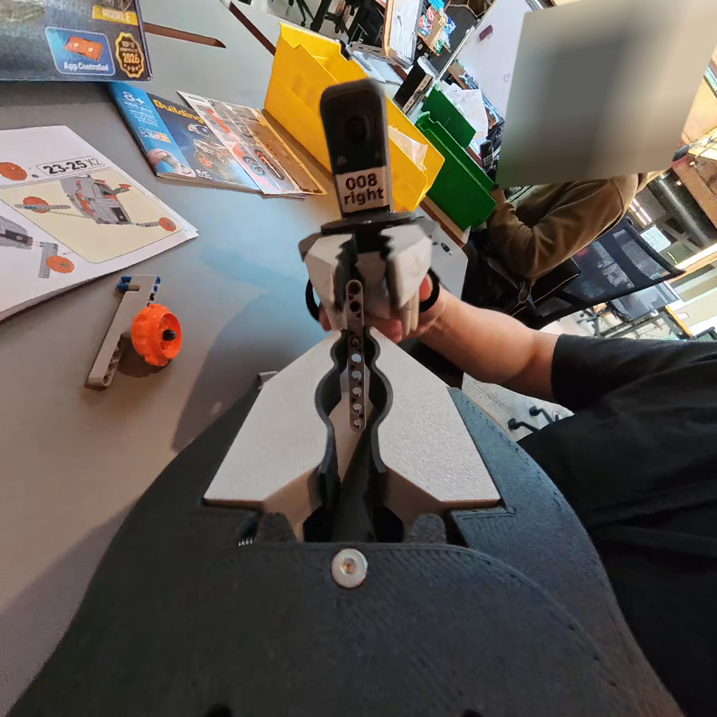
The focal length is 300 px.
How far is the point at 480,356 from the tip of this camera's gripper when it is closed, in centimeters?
28.3

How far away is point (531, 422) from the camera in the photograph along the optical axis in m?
2.112

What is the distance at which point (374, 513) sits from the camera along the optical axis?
0.724 ft

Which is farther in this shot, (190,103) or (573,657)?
(190,103)

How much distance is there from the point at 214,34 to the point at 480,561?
775 millimetres

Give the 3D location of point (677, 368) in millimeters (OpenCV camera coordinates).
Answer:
(330, 10, 310)

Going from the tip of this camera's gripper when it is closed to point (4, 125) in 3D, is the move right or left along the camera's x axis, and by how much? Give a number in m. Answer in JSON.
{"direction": "left", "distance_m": 0.259}

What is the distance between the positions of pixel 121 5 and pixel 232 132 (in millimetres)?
134

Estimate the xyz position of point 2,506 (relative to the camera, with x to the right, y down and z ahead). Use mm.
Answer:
(-161, 67, 136)

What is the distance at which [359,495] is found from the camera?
0.225 meters

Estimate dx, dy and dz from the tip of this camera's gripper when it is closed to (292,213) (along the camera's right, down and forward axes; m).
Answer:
(-0.084, -0.171, 0.231)

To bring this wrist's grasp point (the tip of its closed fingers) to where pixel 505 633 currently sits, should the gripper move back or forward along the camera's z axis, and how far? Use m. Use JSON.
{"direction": "back", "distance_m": 0.110}

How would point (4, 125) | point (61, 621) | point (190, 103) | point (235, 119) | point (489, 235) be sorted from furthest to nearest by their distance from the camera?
point (489, 235) → point (235, 119) → point (190, 103) → point (4, 125) → point (61, 621)

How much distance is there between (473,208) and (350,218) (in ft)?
2.182

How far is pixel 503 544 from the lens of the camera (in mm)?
57

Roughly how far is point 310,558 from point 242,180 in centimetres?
40.5

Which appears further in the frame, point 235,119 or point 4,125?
point 235,119

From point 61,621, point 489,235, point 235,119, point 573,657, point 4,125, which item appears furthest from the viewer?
point 489,235

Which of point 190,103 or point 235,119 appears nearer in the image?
point 190,103

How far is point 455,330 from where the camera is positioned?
35.7 cm

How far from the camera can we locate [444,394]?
93mm

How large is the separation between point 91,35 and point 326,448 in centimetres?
39.9

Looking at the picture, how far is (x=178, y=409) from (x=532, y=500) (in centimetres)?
20.5

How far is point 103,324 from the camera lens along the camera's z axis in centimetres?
19.6

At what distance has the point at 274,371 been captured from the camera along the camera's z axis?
246mm

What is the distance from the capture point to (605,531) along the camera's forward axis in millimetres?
254

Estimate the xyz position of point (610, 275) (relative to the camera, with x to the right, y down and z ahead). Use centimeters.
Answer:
(92.3, -30.4, 110.2)
